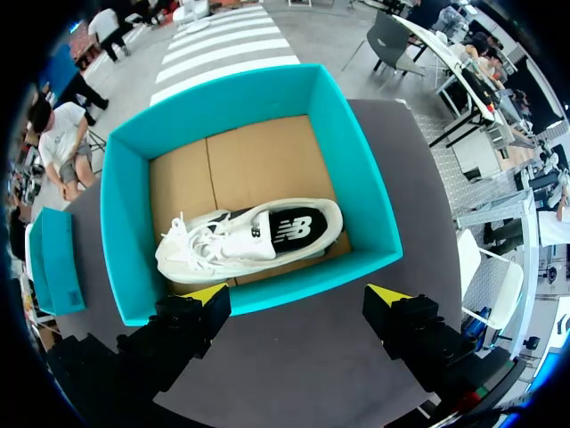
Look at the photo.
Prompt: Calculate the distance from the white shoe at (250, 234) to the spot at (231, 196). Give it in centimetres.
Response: 13.5

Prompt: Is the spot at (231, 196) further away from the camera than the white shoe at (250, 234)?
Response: yes

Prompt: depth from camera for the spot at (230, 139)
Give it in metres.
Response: 0.320

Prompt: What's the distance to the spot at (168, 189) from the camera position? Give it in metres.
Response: 0.296

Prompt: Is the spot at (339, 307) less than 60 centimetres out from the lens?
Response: yes

